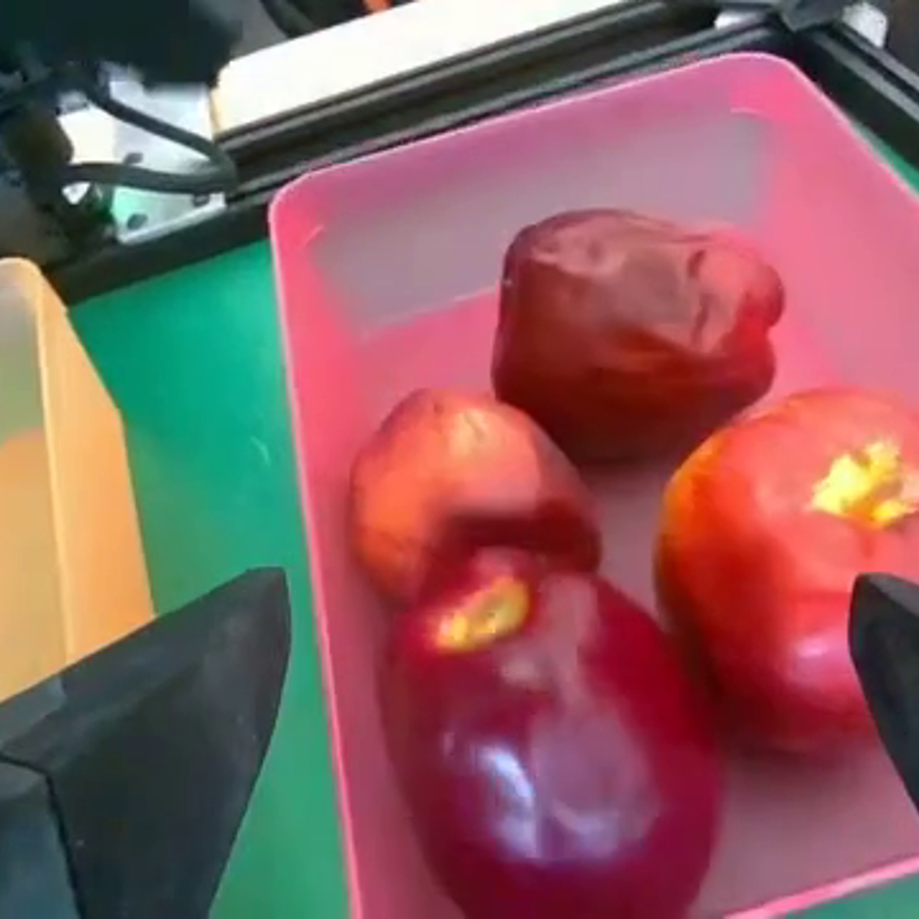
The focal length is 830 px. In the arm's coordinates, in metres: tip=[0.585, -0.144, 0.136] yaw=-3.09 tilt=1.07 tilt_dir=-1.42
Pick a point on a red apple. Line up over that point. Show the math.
Red apple: at (542, 703)
Spot straight below the gripper: (610, 743)
Gap right in the image ≈ -0.012 m
Gap up in the image ≈ 0.007 m
Image right, in the arm's axes = (cos(yaw), sin(yaw)) = (cos(-3.09), sin(-3.09)) = (-0.999, -0.052)
Image up, in the arm's axes = (-sin(yaw), cos(yaw)) = (0.052, -0.999)
Move = gap right * image right + gap up * image up = -0.012 * (-0.999, -0.052) + 0.007 * (0.052, -0.999) = (0.012, -0.006) m
Target = tip + move = (0.585, -0.144) + (0.012, -0.006) = (0.597, -0.150) m
Length of the move = sqrt(0.012^2 + (-0.006)^2) = 0.013 m
Lined up before moving (within 0.02 m)? 0.013 < 0.02, so yes
